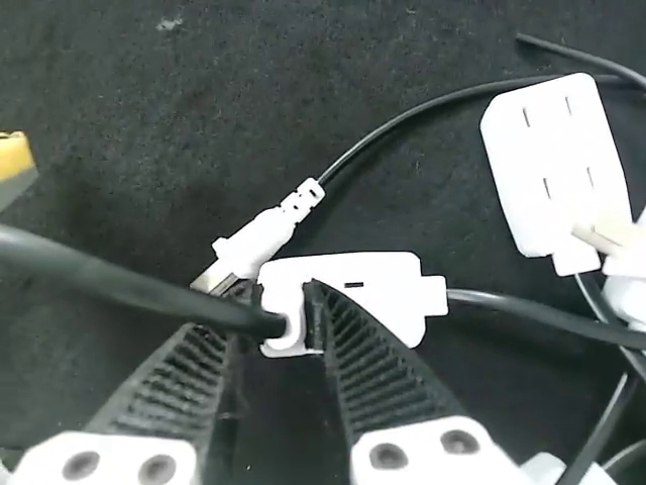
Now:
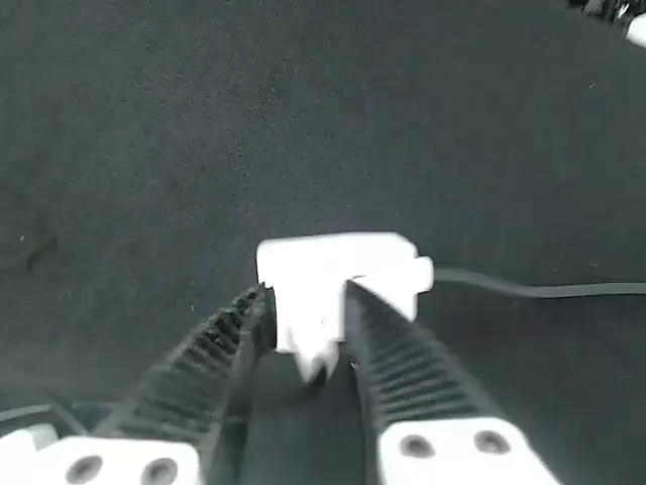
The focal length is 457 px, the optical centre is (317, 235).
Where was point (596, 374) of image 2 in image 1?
out of view
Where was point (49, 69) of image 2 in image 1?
out of view
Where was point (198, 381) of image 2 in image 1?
on the gripper
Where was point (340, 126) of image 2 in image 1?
out of view
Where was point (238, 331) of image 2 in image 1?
on the gripper
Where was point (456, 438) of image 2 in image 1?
on the gripper
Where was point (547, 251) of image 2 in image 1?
out of view
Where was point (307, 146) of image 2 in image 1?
out of view
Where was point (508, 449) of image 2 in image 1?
on the gripper
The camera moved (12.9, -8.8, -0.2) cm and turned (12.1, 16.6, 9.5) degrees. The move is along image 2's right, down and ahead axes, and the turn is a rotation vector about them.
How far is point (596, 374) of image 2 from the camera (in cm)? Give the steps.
Same point in image 1: out of view, so can't triangulate
Depth ~ 20.0 cm
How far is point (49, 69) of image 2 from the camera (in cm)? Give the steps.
Same point in image 1: out of view, so can't triangulate
Depth ~ 21.2 cm
